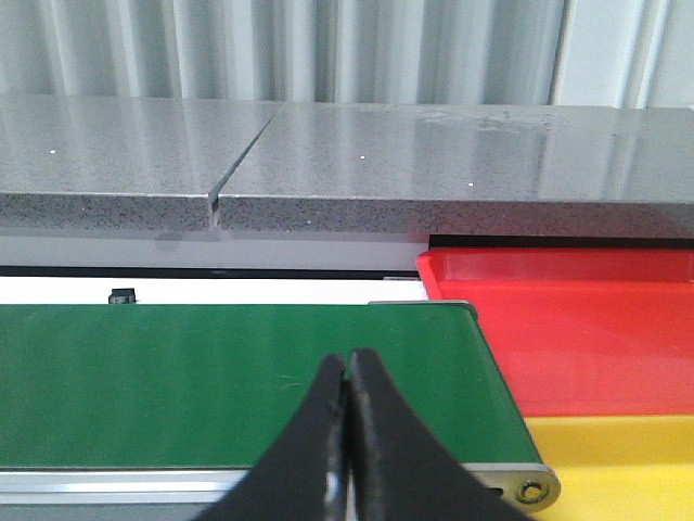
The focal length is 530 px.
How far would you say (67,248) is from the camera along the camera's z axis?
541mm

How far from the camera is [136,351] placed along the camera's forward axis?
32.0 centimetres

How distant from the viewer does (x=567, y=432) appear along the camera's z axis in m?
0.32

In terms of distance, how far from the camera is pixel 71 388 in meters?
0.29

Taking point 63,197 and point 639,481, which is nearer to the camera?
point 639,481

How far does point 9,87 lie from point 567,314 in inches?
40.82

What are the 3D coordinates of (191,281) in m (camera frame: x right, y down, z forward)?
(-0.161, 0.032, 0.537)

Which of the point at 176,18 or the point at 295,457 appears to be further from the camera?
the point at 176,18

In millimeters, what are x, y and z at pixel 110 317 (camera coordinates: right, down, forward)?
(-158, 45, 352)

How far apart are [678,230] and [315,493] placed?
21.98 inches

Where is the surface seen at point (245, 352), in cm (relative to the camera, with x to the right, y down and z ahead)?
(-6.3, 6.2, 32.0)

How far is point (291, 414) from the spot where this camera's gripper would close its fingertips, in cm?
16.7

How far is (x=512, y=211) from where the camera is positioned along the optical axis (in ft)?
1.68

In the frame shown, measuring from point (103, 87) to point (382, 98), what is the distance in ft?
1.72

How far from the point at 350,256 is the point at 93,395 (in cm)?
30.2

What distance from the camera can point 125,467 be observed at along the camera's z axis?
242 millimetres

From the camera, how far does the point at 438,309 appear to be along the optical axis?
36.8cm

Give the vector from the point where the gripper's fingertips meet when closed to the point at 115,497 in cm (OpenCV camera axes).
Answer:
(-10.7, 8.0, 12.5)

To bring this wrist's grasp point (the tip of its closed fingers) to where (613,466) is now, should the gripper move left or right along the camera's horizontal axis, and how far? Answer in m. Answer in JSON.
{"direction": "right", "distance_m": 0.158}

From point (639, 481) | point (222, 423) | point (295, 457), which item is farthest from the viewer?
point (639, 481)

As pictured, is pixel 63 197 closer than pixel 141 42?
Yes

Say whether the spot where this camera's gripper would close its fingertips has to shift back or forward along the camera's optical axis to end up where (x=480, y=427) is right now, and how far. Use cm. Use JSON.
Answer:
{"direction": "forward", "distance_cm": 14.9}

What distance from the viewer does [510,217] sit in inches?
20.21

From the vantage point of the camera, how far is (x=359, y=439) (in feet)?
0.28

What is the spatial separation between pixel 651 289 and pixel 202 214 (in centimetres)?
45.3

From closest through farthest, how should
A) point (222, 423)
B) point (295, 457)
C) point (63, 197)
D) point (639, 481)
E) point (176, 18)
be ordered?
point (295, 457), point (222, 423), point (639, 481), point (63, 197), point (176, 18)

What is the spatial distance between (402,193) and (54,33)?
2.594ft
